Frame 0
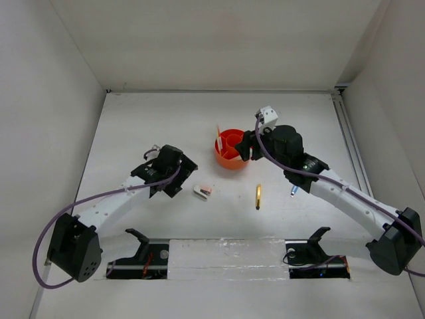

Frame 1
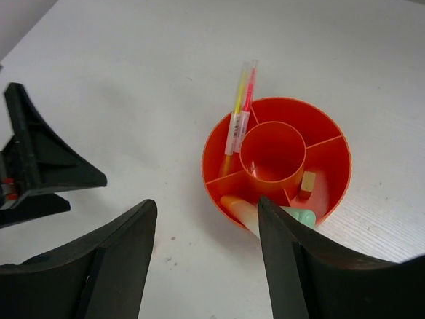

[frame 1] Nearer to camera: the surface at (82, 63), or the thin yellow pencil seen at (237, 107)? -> The thin yellow pencil seen at (237, 107)
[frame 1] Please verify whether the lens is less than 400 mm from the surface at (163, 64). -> Nope
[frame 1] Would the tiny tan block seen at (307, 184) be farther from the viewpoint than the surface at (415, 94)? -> Nope
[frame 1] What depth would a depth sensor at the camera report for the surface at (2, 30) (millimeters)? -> 596 mm
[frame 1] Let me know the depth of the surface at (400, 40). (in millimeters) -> 413 mm
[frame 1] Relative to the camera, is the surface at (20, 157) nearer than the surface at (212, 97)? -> Yep
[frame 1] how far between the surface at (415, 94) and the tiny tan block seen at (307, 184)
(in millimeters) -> 216 mm
